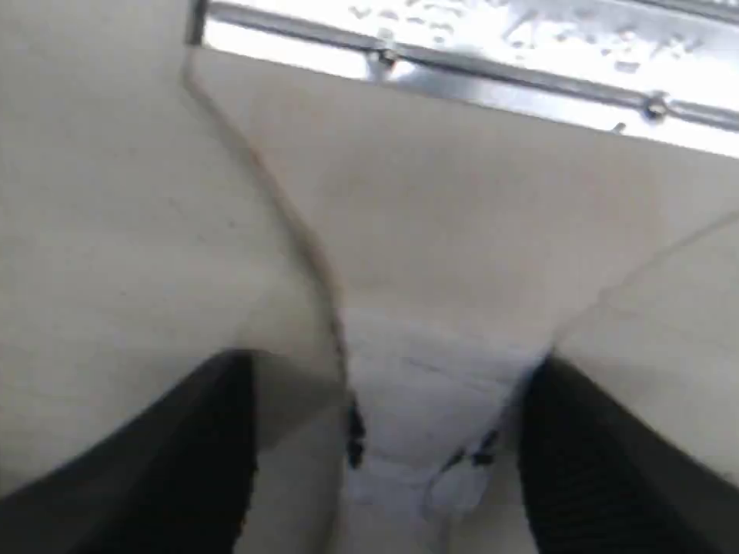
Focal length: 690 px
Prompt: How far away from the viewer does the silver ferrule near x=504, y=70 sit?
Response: 0.101 m

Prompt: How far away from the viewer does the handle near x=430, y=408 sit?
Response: 0.112 m

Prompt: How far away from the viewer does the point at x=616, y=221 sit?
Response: 0.107 m

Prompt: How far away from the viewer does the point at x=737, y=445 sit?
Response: 0.115 m

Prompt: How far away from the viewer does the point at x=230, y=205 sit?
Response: 0.106 m

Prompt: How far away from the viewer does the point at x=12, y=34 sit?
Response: 0.101 m

